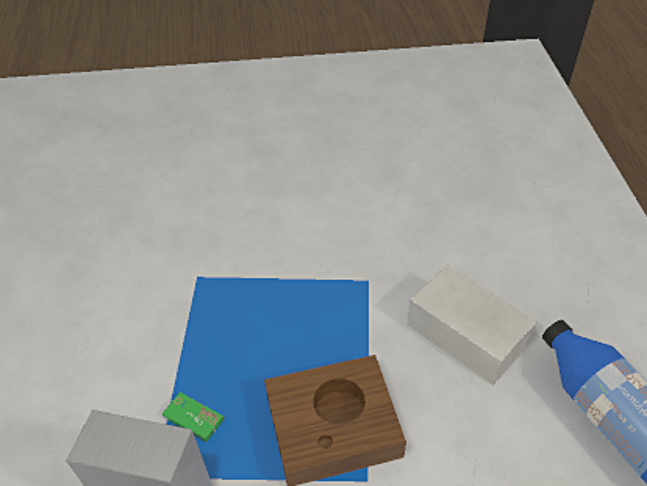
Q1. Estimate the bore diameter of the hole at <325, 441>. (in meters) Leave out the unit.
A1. 0.014

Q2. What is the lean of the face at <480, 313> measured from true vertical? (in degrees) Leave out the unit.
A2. 90

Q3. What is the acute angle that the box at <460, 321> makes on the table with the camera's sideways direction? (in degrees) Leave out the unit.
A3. 44

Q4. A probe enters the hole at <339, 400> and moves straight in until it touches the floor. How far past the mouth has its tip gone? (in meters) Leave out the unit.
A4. 0.026

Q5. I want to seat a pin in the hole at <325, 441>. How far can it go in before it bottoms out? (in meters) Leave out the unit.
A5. 0.006

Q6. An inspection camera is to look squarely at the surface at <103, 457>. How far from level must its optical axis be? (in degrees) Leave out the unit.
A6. 90

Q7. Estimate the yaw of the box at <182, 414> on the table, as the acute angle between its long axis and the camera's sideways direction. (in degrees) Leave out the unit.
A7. 32

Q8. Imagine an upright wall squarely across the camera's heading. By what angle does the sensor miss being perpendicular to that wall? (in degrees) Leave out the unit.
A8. 43

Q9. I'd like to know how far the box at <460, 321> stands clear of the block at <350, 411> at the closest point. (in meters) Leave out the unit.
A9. 0.072

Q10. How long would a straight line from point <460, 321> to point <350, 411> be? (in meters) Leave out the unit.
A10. 0.148

